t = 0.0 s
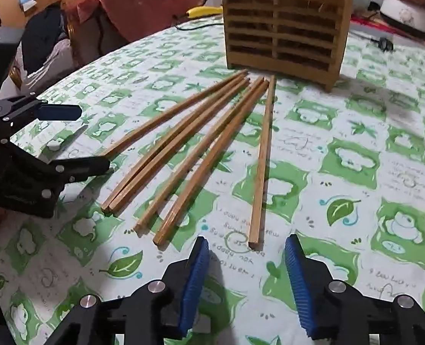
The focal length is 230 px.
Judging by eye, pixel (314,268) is 3.2 in from the camera.
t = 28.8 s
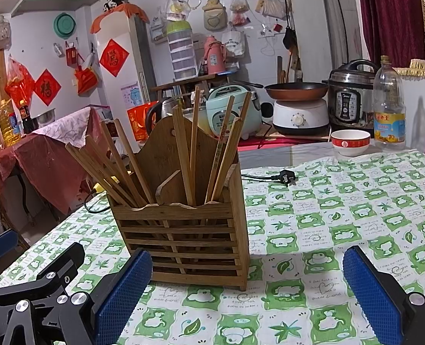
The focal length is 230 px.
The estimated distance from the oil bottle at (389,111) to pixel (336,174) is 12.1 in.
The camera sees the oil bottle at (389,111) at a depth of 20.7 in.
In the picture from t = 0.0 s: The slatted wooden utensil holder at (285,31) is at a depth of 8.4 in.
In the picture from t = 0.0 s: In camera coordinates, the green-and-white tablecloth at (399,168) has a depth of 5.5 in.
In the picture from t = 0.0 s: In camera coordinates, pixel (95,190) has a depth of 6.8 in.
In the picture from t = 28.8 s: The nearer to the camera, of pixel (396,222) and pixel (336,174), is pixel (396,222).
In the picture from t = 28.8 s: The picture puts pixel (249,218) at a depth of 15.4 in.
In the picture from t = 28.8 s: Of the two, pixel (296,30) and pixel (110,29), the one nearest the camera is pixel (296,30).
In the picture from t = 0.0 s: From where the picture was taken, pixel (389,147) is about 6.1 in away.
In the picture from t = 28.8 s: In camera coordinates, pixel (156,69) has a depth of 98.0 in.
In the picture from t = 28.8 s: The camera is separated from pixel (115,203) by 10.0 in.
